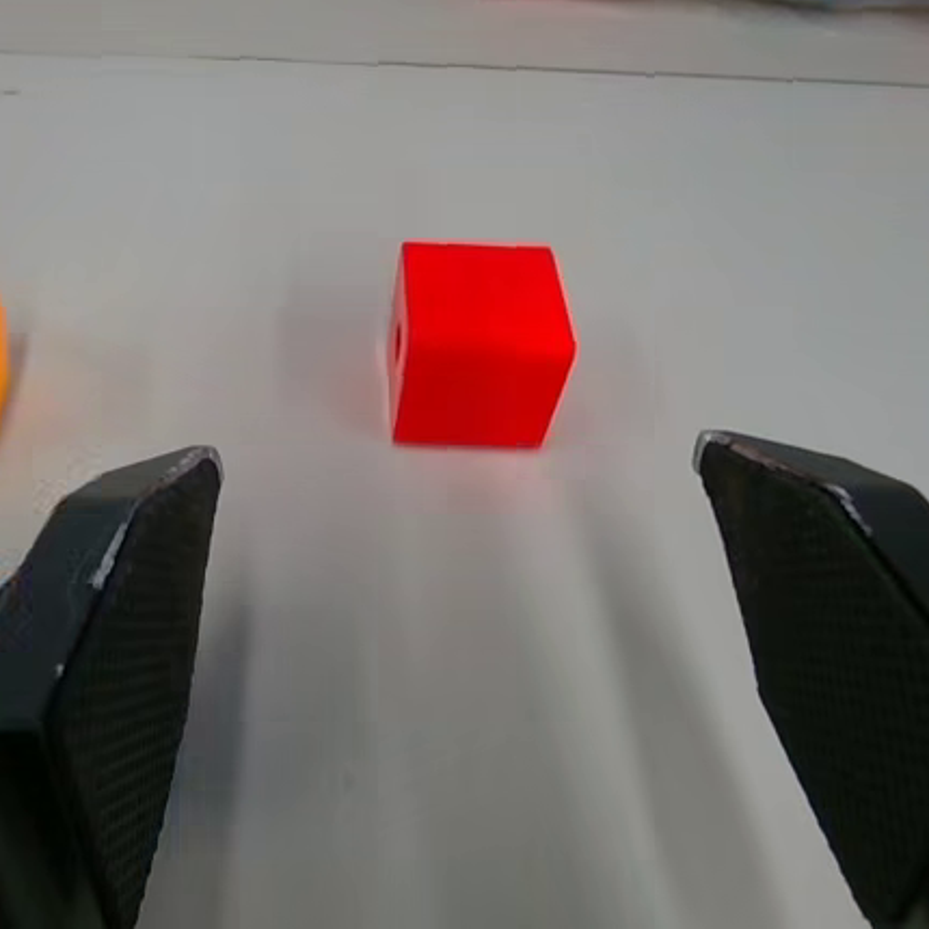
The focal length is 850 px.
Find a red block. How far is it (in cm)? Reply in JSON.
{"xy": [482, 342], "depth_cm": 14.9}
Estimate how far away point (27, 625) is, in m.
0.062
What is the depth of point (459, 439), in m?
0.167
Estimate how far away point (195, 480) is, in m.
0.096
